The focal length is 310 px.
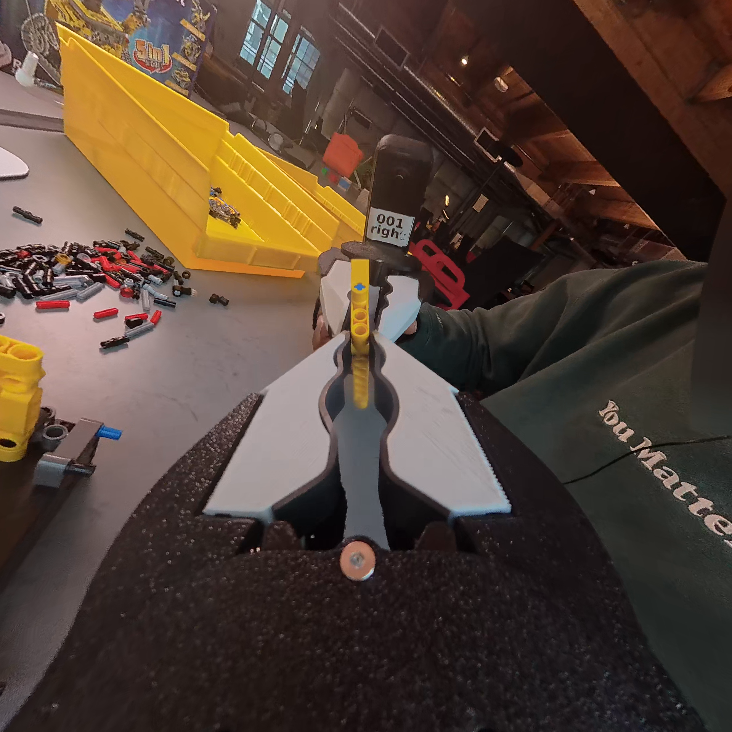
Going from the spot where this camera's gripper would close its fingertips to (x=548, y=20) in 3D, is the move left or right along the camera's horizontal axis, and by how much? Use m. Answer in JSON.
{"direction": "right", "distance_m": 1.664}

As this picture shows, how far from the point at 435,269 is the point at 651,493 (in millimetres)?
1089

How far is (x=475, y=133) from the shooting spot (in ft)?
15.938

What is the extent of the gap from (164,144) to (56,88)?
0.362 meters

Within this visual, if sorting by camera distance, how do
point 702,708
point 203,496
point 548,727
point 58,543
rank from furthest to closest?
point 702,708
point 58,543
point 203,496
point 548,727

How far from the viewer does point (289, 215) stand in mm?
475

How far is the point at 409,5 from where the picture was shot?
12.304ft

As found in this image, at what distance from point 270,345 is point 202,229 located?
12.4cm

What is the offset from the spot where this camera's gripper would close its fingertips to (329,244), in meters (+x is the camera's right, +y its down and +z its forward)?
(-0.054, -0.164, 0.301)

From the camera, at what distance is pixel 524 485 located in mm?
69

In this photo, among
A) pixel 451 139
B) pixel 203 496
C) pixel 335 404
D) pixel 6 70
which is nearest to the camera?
pixel 203 496

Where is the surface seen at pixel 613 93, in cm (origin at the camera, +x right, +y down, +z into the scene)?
(243.7, -268.1, 302.7)

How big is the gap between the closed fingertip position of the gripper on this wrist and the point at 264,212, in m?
0.439

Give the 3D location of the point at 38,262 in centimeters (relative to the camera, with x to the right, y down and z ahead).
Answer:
(-23.0, -7.3, 21.5)

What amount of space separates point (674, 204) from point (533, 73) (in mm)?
2189

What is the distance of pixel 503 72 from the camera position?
420.9cm

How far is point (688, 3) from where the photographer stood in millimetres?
2580

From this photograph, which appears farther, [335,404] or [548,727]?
[335,404]

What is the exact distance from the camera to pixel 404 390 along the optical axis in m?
0.097

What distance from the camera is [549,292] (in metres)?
0.390

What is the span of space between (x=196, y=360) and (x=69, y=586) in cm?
15.2

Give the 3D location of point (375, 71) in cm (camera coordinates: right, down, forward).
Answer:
(13.5, -410.6, 427.6)

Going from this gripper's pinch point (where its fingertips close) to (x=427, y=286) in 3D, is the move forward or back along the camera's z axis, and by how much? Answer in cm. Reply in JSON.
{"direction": "forward", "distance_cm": 8.4}

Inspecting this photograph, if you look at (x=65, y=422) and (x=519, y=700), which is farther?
(x=65, y=422)

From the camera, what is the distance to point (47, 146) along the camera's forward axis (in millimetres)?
335

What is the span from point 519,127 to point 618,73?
2260mm

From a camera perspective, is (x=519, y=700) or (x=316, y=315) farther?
(x=316, y=315)
